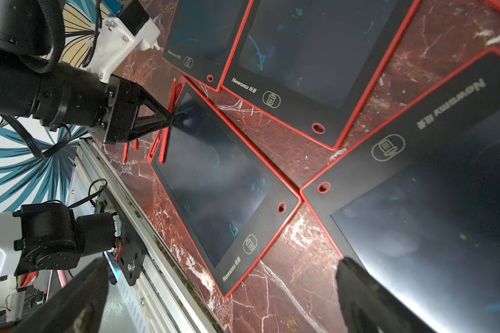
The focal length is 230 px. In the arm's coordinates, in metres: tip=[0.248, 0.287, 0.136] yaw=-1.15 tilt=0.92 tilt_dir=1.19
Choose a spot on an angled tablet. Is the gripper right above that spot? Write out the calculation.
Angled tablet: at (236, 201)
Where the gripper would land: (325, 223)
Error right in the image ≈ -0.091 m
Error up in the image ≈ 0.009 m
Image right, in the arm's axes = (cos(yaw), sin(yaw)) = (cos(-1.15), sin(-1.15)) = (0.408, -0.913)
Image up, in the arm's axes = (-sin(yaw), cos(yaw)) = (0.913, 0.408)
Move = error right · image right + error up · image up = -0.091 · (0.408, -0.913) + 0.009 · (0.913, 0.408) = (-0.029, 0.087) m
Goal = tip + move = (0.248, 0.287) + (-0.029, 0.087) = (0.219, 0.374) m
Distance to move = √((-0.029)² + 0.087²) = 0.092 m
Lined up (within 0.02 m)? 0.092 ≥ 0.02, so no
